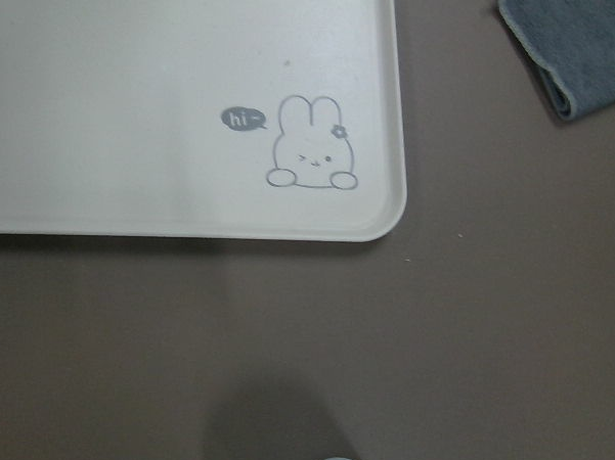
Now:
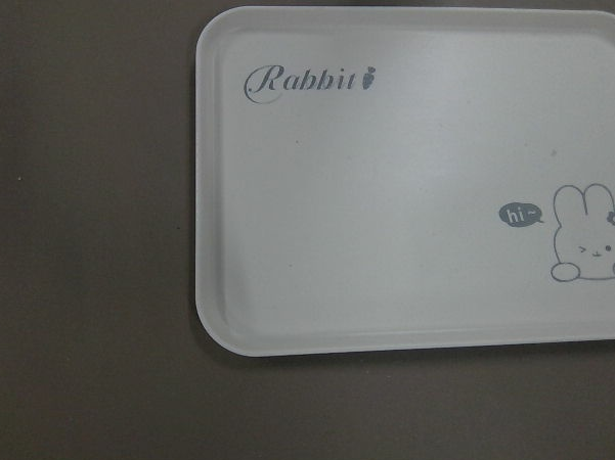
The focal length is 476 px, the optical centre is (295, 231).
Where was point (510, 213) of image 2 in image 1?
[232, 116]
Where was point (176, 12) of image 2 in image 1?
out of view
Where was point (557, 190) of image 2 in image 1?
[284, 99]
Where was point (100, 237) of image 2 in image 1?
out of view
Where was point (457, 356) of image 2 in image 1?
[156, 250]
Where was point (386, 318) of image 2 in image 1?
[83, 209]
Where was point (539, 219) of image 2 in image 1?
[262, 125]
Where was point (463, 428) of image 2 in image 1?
[151, 321]
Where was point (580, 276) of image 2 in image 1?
[296, 183]
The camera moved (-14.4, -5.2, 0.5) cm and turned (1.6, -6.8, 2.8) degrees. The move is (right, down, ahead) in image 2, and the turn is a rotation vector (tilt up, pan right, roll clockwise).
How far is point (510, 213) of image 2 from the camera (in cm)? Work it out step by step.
In image 1: (232, 116)
Lens distortion: small
With the camera's turn undone = (232, 116) rotated by (-1.6, 6.8, -2.8) degrees = (284, 133)
Shift in x = 284 - 510 = -226 px
Pixels from centre = 284 - 295 = -11 px
Depth = (focal length * move right - pixels from centre * move ahead) / shift = (476 * (-14.4) - (-11) * 0.5) / (-226) = (-6854.4 - (-5.5)) / (-226) = -6848.9 / (-226) = 30.3 cm
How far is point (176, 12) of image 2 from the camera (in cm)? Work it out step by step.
In image 1: out of view, so can't triangulate
Depth by eye: about 31.7 cm
